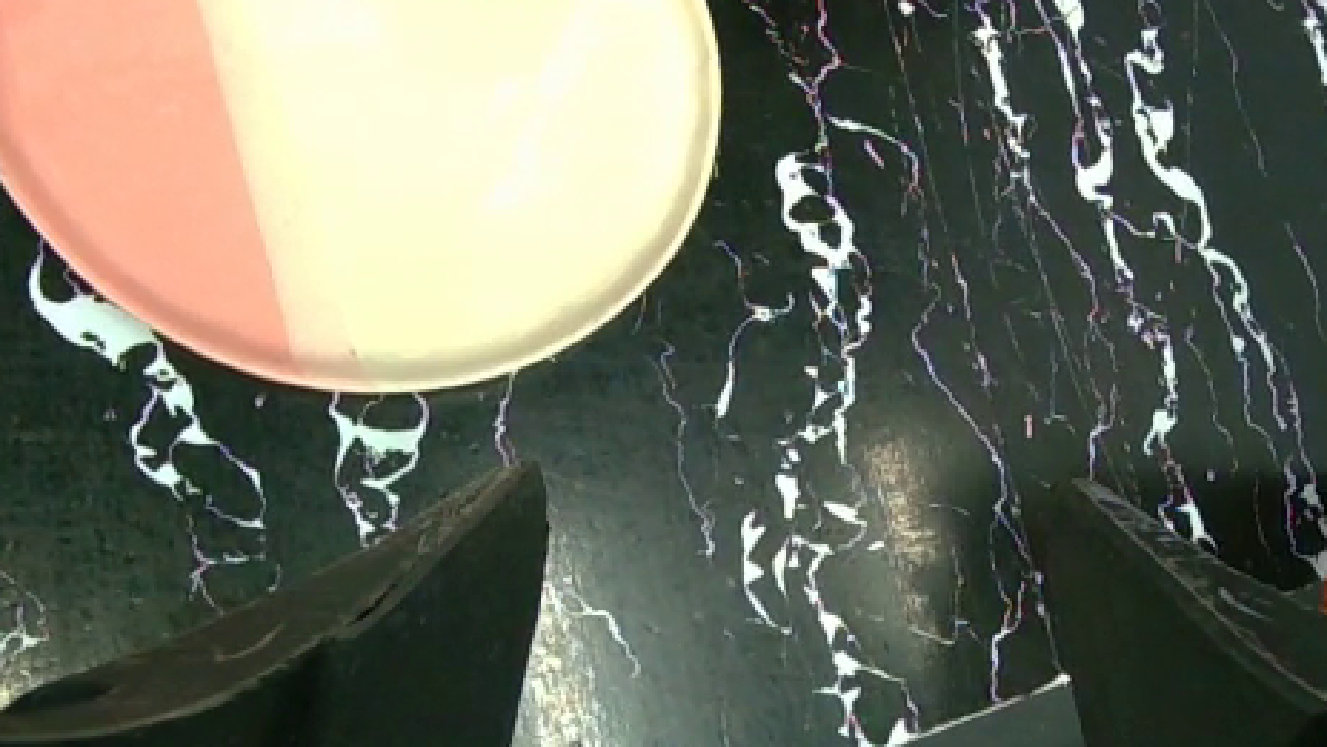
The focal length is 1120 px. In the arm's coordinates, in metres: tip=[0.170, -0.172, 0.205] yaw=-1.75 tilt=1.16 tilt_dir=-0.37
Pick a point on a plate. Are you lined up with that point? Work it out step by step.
Plate: pixel (341, 61)
Spot straight below the gripper: (531, 577)
Error right in the picture ~ -0.068 m
Error up in the picture ~ 0.147 m
Picture right, in the arm's axes = (cos(yaw), sin(yaw)) = (cos(-1.75), sin(-1.75)) = (-0.178, -0.984)
Picture up, in the arm's axes = (-sin(yaw), cos(yaw)) = (0.984, -0.178)
Move = error right * picture right + error up * picture up = -0.068 * (-0.178, -0.984) + 0.147 * (0.984, -0.178) = (0.157, 0.041) m
Target = tip + move = (0.170, -0.172) + (0.157, 0.041) = (0.327, -0.131) m
Distance to move = sqrt(0.157**2 + 0.041**2) = 0.162 m
Lined up (within 0.02 m)? 0.162 >= 0.02, so no
